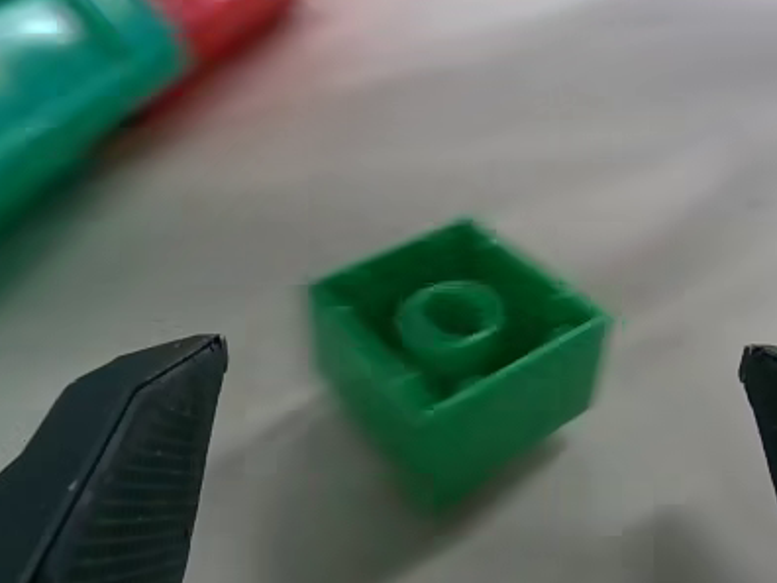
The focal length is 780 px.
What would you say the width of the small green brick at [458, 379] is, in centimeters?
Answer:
Approx. 3.7 cm.
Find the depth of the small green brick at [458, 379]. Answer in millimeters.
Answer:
Approx. 113 mm.
